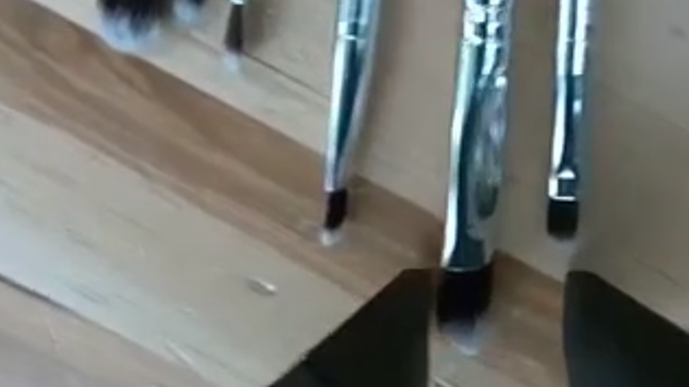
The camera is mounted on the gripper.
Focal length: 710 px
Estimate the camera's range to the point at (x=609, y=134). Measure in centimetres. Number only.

9.7

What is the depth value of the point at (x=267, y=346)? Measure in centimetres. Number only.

11.6

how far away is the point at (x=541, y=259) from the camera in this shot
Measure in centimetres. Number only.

10.3

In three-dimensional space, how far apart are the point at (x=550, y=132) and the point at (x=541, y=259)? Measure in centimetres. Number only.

1.9

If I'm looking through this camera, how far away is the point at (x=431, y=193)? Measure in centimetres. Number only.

10.5

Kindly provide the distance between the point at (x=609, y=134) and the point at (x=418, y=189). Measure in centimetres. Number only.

2.9

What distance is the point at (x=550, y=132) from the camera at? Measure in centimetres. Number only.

9.8

